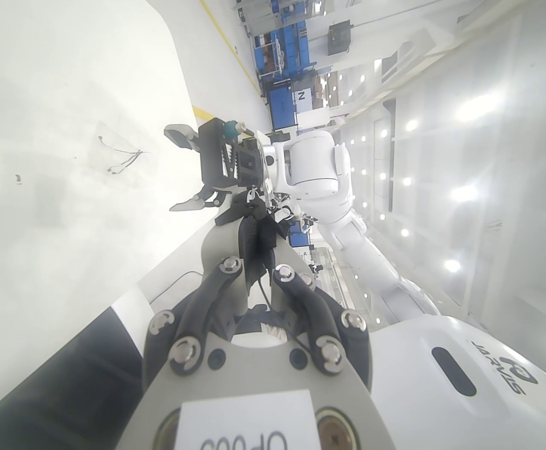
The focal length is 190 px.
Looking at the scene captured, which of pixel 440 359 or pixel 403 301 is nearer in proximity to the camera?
pixel 440 359

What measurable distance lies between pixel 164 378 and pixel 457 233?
5469 mm

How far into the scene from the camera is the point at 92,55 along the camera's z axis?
328mm

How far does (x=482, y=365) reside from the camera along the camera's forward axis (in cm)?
28.0

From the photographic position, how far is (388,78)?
4793mm

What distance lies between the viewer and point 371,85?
530.5 cm

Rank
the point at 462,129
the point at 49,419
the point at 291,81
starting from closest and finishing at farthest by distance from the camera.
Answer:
the point at 49,419 < the point at 462,129 < the point at 291,81

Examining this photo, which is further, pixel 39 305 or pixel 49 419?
pixel 49 419

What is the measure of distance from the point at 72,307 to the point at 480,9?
6454mm

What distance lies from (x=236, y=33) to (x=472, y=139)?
4749mm

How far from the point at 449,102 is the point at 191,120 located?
18.032ft

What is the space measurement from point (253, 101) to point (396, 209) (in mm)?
4700

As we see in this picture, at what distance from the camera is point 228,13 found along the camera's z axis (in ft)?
10.53

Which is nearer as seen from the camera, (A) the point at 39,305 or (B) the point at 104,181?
(A) the point at 39,305

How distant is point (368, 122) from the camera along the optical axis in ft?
19.58

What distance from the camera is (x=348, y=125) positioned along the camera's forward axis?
6.45m

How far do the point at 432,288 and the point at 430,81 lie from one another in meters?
4.58

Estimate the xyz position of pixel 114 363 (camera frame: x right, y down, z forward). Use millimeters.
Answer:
(-468, 442, 599)

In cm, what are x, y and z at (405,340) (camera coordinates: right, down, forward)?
(26.8, 21.9, 35.5)

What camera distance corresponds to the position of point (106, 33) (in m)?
0.36

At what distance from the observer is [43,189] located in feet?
0.81

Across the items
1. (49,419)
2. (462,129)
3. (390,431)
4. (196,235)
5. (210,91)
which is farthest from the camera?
(462,129)

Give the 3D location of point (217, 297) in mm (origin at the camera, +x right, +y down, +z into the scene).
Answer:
(-19, 32, 82)
